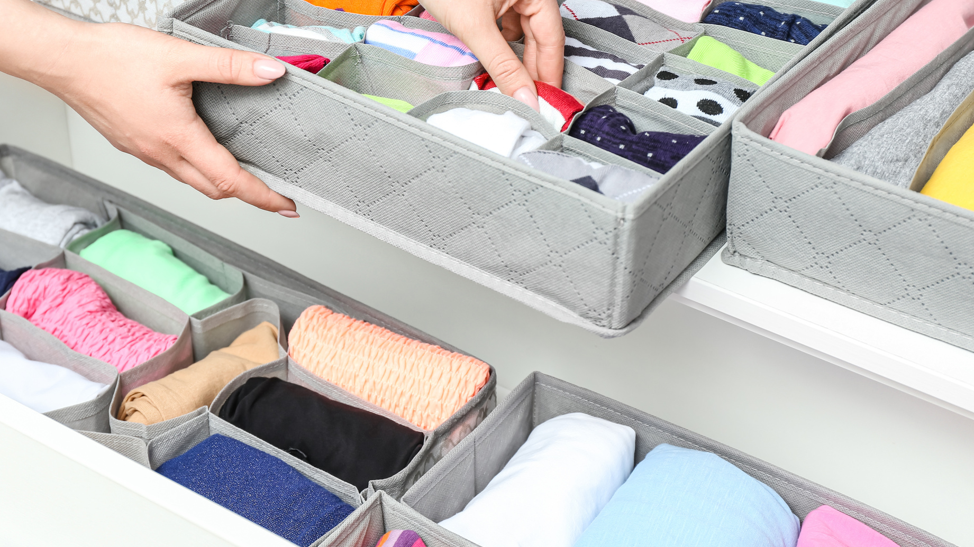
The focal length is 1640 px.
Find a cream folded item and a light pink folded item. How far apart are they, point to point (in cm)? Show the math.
Cream folded item: pixel (550, 490), depth ≈ 99.3 cm
Light pink folded item: pixel (896, 55), depth ≈ 95.4 cm
Difference in the image plane ≈ 32.8 cm
Depth difference = 99.3 − 95.4 = 3.9 cm
Total distance = √(difference in the image plane² + depth difference²) = √(32.8² + 3.9²) = 33.0 cm
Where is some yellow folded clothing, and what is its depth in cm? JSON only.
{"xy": [385, 366], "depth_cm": 107.4}
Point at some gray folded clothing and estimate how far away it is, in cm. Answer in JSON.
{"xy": [23, 211], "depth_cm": 122.3}
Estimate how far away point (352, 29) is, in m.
1.034
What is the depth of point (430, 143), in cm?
87.4
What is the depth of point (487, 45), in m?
0.966
